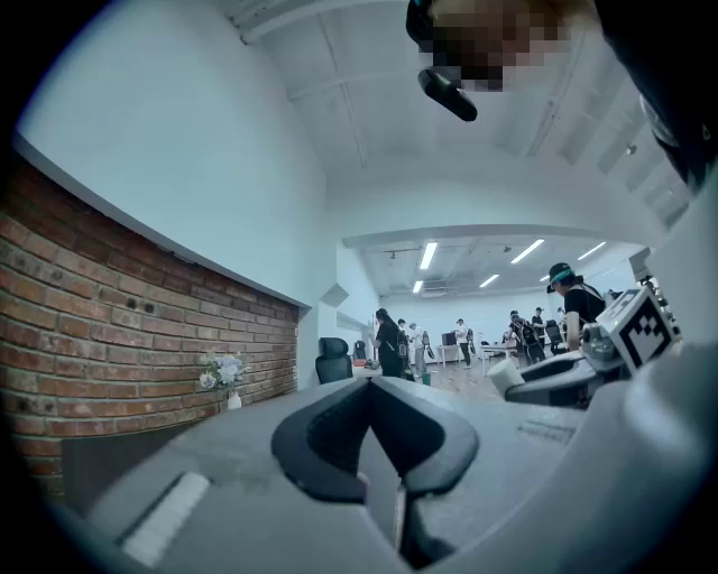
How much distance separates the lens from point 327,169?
181.7 cm

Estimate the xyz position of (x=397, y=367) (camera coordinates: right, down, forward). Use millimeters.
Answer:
(421, 901, 1873)

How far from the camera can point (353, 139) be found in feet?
4.808

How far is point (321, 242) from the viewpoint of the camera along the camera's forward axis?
152.1 cm

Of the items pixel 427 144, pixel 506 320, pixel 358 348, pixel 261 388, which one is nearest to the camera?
pixel 261 388

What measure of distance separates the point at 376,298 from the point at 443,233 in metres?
3.524

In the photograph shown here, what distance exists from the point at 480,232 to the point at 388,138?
4.791 ft

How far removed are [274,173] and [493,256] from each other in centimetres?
470.2

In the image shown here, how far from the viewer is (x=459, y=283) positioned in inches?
198.33

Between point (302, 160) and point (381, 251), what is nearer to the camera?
point (302, 160)

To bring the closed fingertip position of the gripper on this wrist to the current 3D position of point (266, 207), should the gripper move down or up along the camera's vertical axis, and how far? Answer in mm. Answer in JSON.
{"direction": "up", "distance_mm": 539}

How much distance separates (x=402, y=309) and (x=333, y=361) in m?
4.243

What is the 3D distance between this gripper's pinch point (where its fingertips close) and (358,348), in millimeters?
3045

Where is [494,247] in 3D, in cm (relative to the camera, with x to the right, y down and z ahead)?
(297.8, -98.5, 319.3)

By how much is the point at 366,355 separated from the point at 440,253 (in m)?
2.811

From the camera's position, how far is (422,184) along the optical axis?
1.609 metres

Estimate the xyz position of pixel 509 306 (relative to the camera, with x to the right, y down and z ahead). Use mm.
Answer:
(5061, 543, 4710)

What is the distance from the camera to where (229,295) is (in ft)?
2.436

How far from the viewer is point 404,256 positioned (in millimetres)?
3693

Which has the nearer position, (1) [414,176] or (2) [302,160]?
(2) [302,160]

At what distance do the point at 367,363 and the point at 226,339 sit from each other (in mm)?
1751

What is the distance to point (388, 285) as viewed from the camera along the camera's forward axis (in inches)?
203.81

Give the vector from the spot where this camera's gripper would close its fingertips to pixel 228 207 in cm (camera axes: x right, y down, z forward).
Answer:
(-60.4, -42.4, 48.7)

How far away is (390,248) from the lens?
337.2cm

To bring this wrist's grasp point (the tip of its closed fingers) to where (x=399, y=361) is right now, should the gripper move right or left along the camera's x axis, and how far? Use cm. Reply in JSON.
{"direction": "right", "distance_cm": 44.2}

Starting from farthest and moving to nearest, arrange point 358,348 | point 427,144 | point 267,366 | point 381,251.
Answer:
1. point 381,251
2. point 358,348
3. point 427,144
4. point 267,366

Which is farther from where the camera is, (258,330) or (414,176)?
(414,176)
